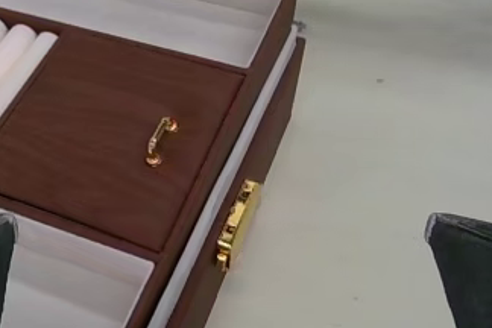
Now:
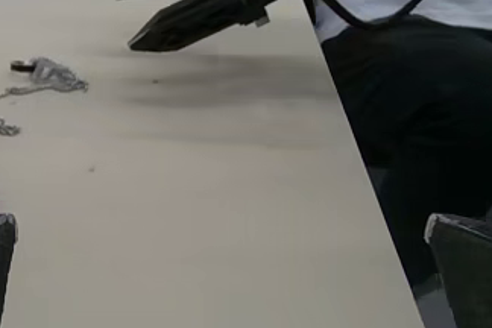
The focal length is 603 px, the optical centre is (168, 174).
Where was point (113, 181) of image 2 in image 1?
[398, 89]
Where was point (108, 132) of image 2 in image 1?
[389, 38]
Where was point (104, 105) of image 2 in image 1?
[383, 8]
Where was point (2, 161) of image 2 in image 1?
hidden
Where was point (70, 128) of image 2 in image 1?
[352, 27]
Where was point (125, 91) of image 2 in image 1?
out of view
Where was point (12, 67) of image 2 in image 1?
out of view
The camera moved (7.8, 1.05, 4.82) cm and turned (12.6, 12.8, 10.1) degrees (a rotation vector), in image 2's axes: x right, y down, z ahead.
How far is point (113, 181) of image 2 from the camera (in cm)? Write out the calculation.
Match in image 1: (398, 89)
Lens distortion: small
With the camera's turn undone = (398, 89) rotated by (-12.6, -12.8, -10.1) degrees = (246, 198)
Parallax in x = 246 - 113 = 133 px
Pixels from centre = 246 - 168 = 78 px
Depth = (focal length * move right - pixels from centre * move ahead) / parallax = (603 * 7.8 - 78 * 4.82) / 133 = (4703.4 - 375.96) / 133 = 4327.44 / 133 = 32.5 cm
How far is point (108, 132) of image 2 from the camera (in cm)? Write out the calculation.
Match in image 1: (389, 38)
Lens distortion: small
With the camera's turn undone = (389, 38) rotated by (-12.6, -12.8, -10.1) degrees = (228, 154)
Parallax in x = 228 - 108 = 120 px
Pixels from centre = 228 - 168 = 60 px
Depth = (focal length * move right - pixels from centre * move ahead) / parallax = (603 * 7.8 - 60 * 4.82) / 120 = (4703.4 - 289.2) / 120 = 4414.2 / 120 = 36.8 cm
